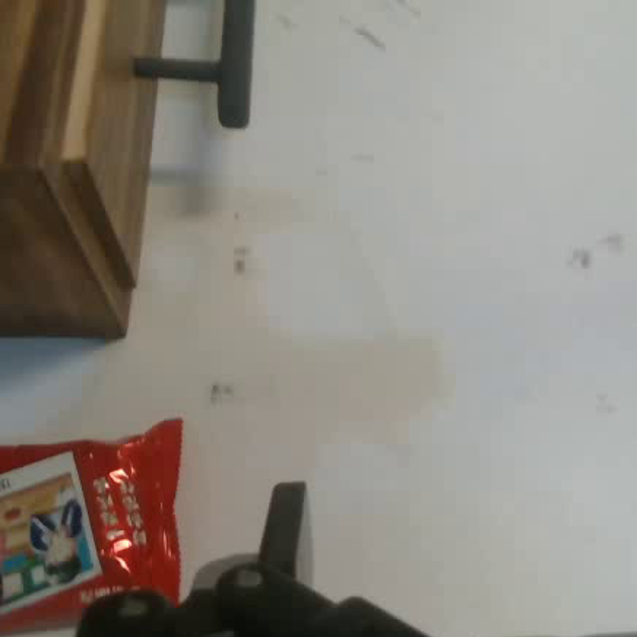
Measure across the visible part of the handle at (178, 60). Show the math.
True size ≈ 5.5 cm
Opposite edges: (136, 58), (251, 64)
Size in the image = sqrt((251 - 136)^2 + (64 - 58)^2) = 115 px
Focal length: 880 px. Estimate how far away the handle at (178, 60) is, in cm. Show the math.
Depth = focal length * true size / size in the image = 880 * 5.5 / 115 = 42.1 cm
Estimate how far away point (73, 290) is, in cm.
39.4
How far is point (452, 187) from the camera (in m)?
0.484
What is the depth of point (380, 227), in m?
0.472
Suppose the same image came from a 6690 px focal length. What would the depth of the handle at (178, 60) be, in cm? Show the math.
Depth = focal length * true size / size in the image = 6690 * 5.5 / 115 = 320.0 cm
